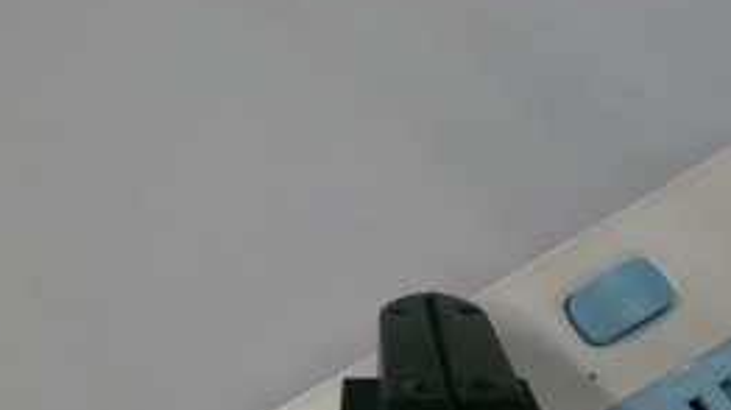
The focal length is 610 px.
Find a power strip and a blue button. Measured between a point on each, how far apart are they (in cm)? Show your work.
Power strip: pixel (729, 330), depth ≈ 10.6 cm
Blue button: pixel (626, 297), depth ≈ 11.1 cm
Difference across the image ≈ 1.7 cm
Depth difference = 11.1 - 10.6 = 0.5 cm
Total distance = √(difference across the image² + depth difference²) = √(1.7² + 0.5²) = 1.8 cm
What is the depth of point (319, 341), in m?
0.15
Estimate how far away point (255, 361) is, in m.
0.15
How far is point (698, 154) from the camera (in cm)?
14.7
